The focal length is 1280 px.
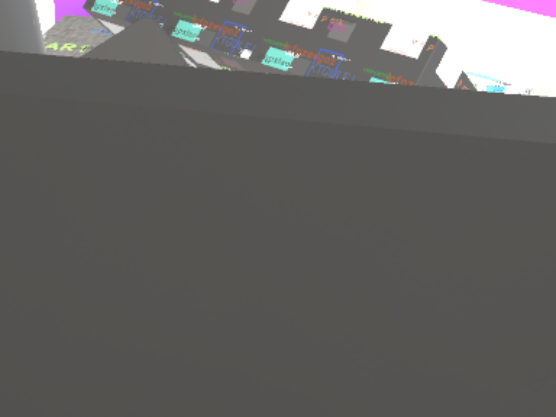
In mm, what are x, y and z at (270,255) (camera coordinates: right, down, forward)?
(-1, 8, 220)

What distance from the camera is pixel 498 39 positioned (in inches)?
47.06

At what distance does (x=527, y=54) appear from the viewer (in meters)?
1.180

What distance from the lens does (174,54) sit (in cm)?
90.5

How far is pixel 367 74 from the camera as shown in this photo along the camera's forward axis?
82.5 centimetres

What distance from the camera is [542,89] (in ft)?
3.881

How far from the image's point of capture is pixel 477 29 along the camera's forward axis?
1207 mm

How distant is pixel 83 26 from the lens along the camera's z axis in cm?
135.6

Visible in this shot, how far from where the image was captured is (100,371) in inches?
9.39

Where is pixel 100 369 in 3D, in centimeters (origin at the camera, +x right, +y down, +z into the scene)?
(-3.3, 3.0, 23.8)

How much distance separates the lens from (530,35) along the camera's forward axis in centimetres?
117.2

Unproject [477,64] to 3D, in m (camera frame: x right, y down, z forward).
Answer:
(0.189, -0.137, 1.220)
